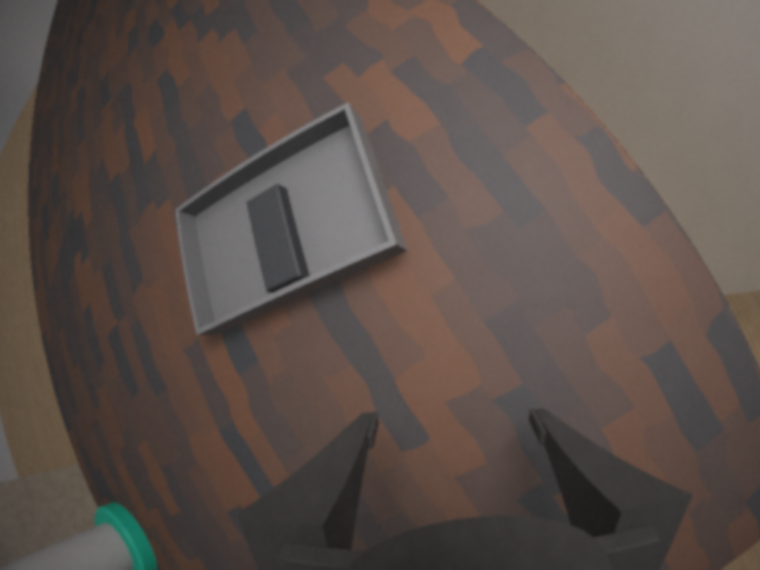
in-plane offset from the tool axis to the tray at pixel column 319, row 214 (meters) ... 0.076 left, 0.085 up
the spot at pixel column 459, row 493 fingertip range (meters) ... 0.071
the block vertical displacement from end effector boresight, wrist camera (meters) ... 0.071 up
the spot at pixel column 198, row 13 vertical displacement from end effector boresight, wrist camera (meters) ... 0.309 up
